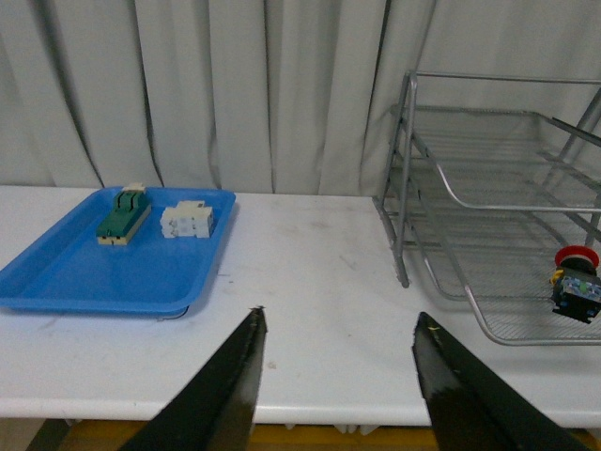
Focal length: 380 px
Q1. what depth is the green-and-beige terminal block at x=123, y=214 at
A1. About 618 millimeters.

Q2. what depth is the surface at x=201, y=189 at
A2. About 709 millimeters.

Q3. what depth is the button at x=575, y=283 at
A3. About 353 millimeters.

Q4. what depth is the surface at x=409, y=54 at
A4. About 594 millimeters.

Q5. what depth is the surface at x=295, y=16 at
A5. About 562 millimeters.

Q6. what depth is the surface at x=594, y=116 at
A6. About 599 millimeters.

